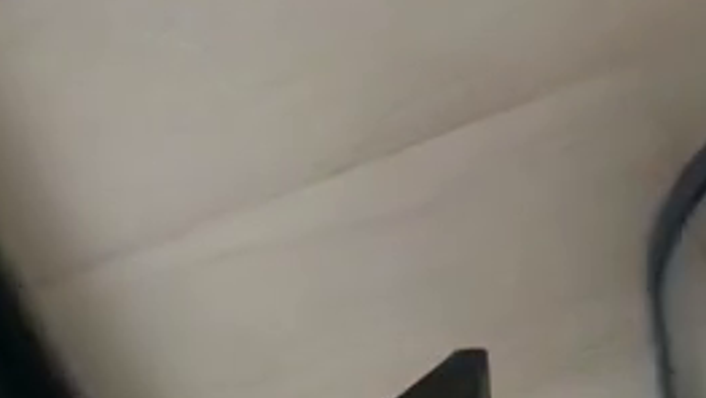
As for point (621, 264) and point (106, 380), the farther away is point (106, 380).
The z-distance from the camera to point (307, 275) is 15.5 centimeters.
In camera coordinates, point (659, 143) has a depth of 13.2 centimeters.
From the lens, point (65, 256) is about 16.7 centimeters away.
From the viewpoint of this photo, point (583, 173) is 13.6 centimeters away.
